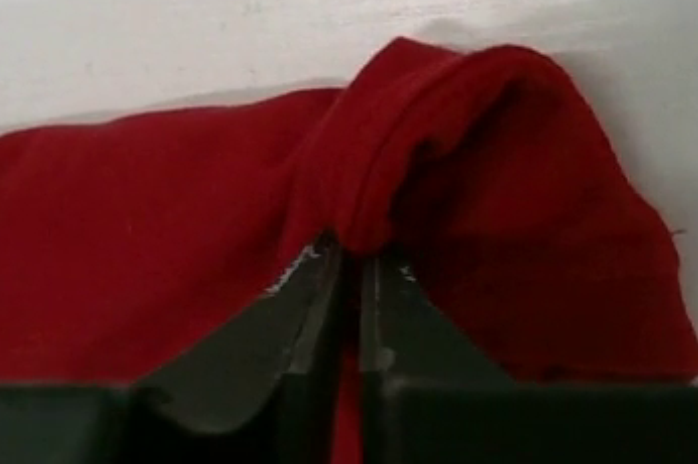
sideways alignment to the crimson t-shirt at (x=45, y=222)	76 mm left
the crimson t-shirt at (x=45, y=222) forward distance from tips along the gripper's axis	28 mm
